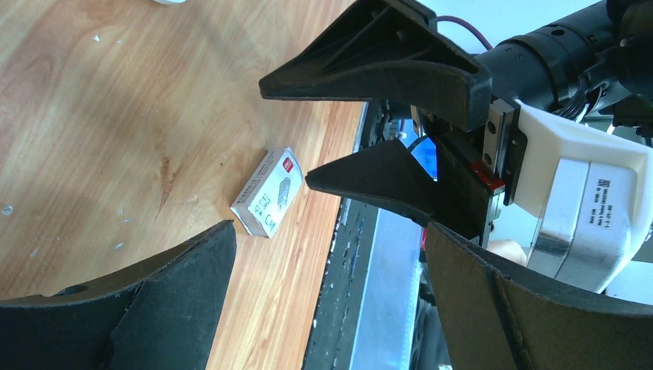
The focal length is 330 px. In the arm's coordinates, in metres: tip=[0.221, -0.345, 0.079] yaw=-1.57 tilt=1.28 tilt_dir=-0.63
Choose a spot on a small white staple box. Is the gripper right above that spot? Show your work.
Small white staple box: pixel (259, 207)
Spot straight below the gripper: (329, 227)
Offset right in the picture ≈ 0.028 m, after correcting for the viewing angle (in raw pixels, the point is left of the landing spot)
Offset up in the picture ≈ 0.005 m
Picture right, in the arm's axes = (cos(yaw), sin(yaw)) = (cos(-1.57), sin(-1.57)) = (0.001, -1.000)
Picture up, in the arm's axes = (-sin(yaw), cos(yaw)) = (1.000, 0.001)
Move = offset right · picture right + offset up · picture up = 0.028 · (0.001, -1.000) + 0.005 · (1.000, 0.001) = (0.005, -0.028) m
Target = tip + move = (0.221, -0.345) + (0.005, -0.028) = (0.226, -0.373) m
Length of the move = √(0.005² + (-0.028)²) = 0.028 m
Lined up (within 0.02 m)? 0.028 ≥ 0.02, so no
